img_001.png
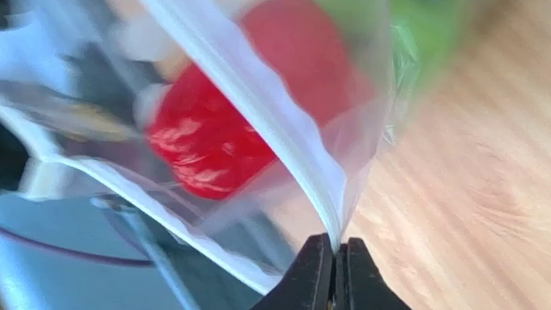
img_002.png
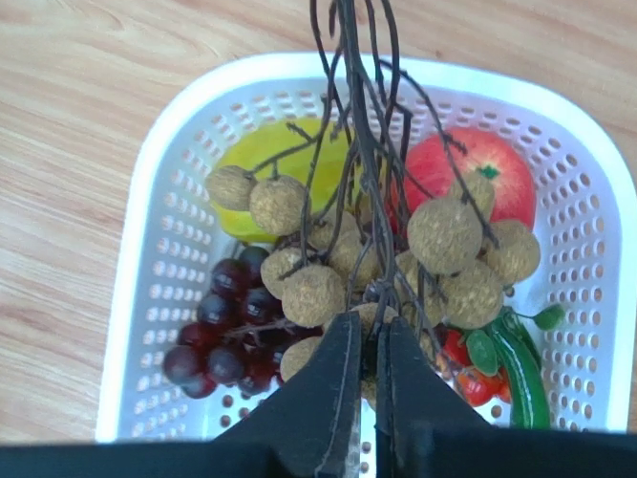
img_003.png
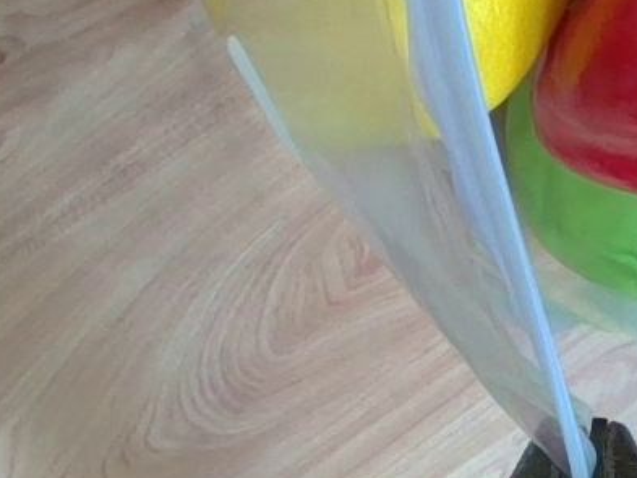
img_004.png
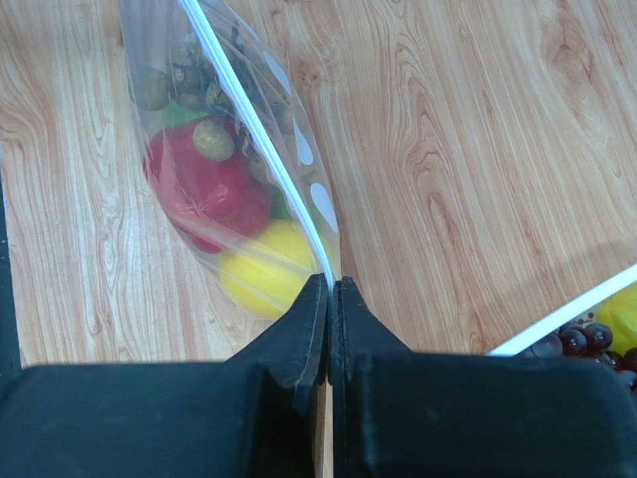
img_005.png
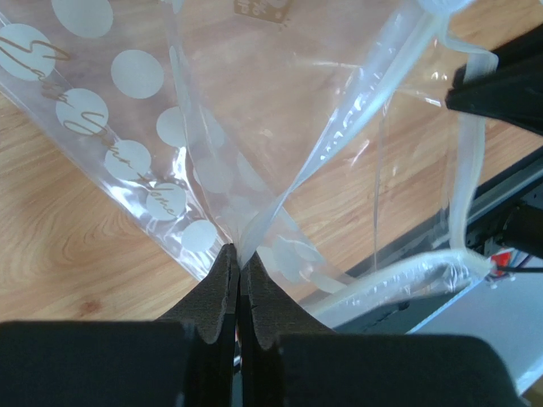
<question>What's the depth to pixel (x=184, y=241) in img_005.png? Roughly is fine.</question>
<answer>291 mm.</answer>
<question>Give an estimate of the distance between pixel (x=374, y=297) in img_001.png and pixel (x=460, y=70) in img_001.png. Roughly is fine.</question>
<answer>246 mm.</answer>
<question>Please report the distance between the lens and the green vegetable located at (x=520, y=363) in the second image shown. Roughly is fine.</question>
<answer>313 mm.</answer>
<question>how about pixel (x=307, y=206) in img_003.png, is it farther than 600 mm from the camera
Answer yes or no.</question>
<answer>No.</answer>
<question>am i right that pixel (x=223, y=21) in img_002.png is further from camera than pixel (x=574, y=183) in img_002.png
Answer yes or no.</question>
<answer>Yes.</answer>
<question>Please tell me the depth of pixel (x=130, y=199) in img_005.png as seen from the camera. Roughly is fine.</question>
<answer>257 mm.</answer>
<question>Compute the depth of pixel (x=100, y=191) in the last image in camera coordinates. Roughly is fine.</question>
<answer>244 mm.</answer>
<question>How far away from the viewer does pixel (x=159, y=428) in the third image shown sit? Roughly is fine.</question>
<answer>302 mm.</answer>
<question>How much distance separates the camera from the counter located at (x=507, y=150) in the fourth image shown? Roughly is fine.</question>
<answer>410 mm.</answer>
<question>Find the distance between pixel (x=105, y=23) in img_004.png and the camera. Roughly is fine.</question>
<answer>396 mm.</answer>
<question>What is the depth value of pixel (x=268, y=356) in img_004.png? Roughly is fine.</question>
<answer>81 mm.</answer>
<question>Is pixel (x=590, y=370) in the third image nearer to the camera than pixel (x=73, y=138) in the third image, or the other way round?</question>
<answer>Pixel (x=73, y=138) in the third image.</answer>
